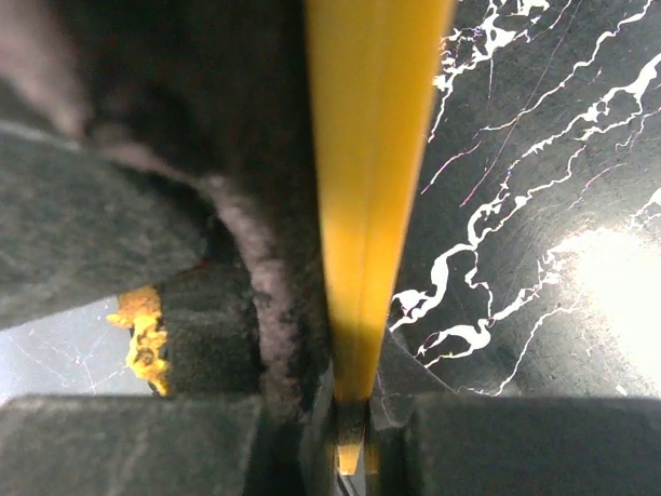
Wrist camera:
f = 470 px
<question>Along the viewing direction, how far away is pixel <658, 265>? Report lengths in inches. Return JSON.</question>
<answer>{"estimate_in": 9.9}</answer>
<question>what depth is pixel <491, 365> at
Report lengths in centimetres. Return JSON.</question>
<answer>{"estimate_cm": 28.3}</answer>
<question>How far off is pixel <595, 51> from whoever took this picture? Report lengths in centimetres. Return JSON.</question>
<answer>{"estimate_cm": 29.2}</answer>
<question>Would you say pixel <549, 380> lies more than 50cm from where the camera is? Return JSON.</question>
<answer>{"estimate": false}</answer>
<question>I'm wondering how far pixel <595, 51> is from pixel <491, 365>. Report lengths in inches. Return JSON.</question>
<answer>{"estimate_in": 8.4}</answer>
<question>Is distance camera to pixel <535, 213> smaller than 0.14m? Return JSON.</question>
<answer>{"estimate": false}</answer>
